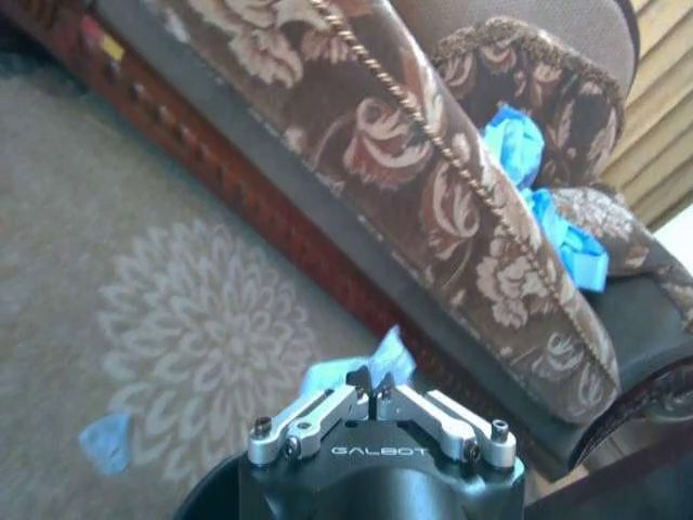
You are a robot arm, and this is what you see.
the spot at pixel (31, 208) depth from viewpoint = 50.3cm.
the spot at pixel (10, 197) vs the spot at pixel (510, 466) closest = The spot at pixel (510, 466).
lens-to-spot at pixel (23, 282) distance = 45.5cm.
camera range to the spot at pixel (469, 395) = 101.2cm.
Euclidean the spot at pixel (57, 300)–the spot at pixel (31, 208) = 11.8cm.
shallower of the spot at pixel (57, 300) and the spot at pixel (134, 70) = The spot at pixel (57, 300).
